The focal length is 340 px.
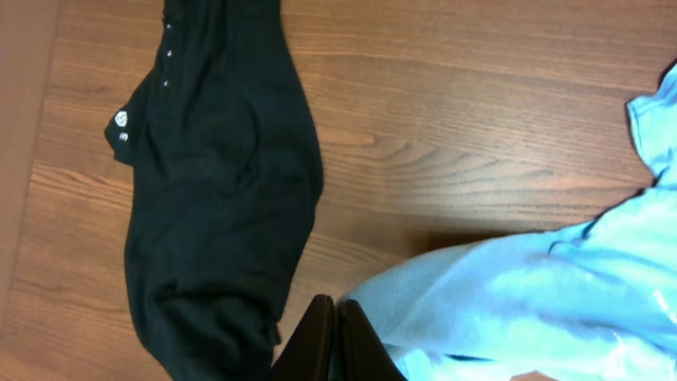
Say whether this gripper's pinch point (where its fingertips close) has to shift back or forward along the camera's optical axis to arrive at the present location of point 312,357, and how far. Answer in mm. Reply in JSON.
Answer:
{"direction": "back", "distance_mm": 34}

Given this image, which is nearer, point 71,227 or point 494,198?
point 494,198

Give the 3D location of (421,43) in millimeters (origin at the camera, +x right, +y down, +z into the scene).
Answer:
(89, -162, 376)

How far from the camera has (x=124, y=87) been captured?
17.78 inches

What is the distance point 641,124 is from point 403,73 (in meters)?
0.24

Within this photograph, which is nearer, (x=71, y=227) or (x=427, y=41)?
(x=427, y=41)

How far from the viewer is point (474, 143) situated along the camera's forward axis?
0.36m

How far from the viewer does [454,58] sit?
0.37 meters

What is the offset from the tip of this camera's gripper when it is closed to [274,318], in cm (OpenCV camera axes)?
(-7.6, 11.5, 30.7)

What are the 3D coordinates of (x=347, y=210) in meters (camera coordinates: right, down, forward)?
(0.008, 0.021, 0.392)

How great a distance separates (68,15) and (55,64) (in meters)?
0.07

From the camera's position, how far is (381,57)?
38.5 centimetres

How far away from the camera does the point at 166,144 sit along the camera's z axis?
416mm

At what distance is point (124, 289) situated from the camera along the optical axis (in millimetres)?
452

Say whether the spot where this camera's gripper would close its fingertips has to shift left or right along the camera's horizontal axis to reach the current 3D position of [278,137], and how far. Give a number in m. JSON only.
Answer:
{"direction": "left", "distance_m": 0.068}

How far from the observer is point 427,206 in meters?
0.37

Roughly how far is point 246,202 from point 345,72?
0.612ft

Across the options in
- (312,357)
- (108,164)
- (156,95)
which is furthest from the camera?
(108,164)

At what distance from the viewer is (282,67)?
15.71 inches

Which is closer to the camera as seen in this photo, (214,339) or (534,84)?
(534,84)

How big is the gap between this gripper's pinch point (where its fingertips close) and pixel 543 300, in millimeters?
298

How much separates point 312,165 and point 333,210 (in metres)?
0.06

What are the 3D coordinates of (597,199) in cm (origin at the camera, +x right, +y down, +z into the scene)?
(25.8, 0.8, 34.1)

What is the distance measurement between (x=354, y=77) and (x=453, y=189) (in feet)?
0.55

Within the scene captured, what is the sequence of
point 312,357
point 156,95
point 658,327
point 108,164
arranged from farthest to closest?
point 108,164
point 156,95
point 658,327
point 312,357

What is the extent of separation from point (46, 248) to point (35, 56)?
27.0cm

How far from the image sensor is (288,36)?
16.02 inches
